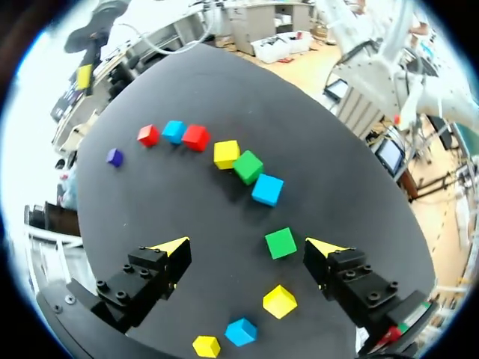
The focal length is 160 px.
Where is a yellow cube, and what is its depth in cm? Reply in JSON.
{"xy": [227, 149], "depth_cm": 21.2}
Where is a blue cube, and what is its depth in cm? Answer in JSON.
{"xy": [268, 186], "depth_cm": 19.1}
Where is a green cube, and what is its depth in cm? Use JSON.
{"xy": [280, 241], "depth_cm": 17.0}
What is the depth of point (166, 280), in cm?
6.4
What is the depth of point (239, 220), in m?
0.212
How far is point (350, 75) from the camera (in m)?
0.325
